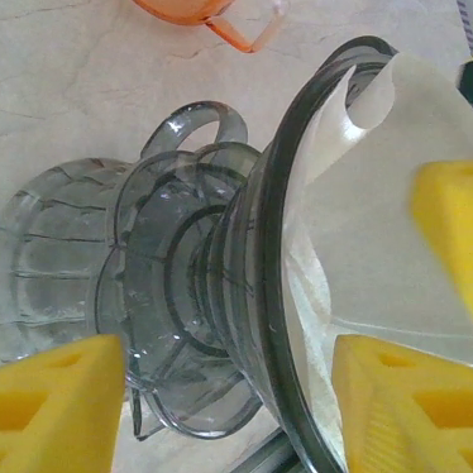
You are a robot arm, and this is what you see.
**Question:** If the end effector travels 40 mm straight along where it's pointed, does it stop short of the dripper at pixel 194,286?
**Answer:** yes

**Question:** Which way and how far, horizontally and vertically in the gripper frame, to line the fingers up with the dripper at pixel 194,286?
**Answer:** 10 mm left, 25 mm down

